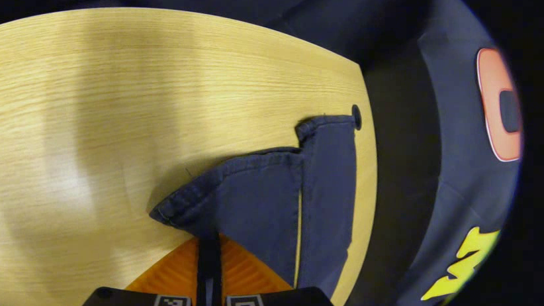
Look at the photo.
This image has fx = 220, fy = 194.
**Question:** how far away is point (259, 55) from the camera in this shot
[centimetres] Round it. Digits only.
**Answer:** 22

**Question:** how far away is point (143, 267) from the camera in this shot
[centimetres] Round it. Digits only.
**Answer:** 13

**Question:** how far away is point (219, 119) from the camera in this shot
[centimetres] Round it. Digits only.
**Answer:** 18

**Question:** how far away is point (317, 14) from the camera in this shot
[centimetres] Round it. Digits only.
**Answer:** 44

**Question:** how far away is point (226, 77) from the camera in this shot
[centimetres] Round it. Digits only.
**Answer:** 19

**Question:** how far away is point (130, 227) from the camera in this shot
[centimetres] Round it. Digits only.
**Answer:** 12

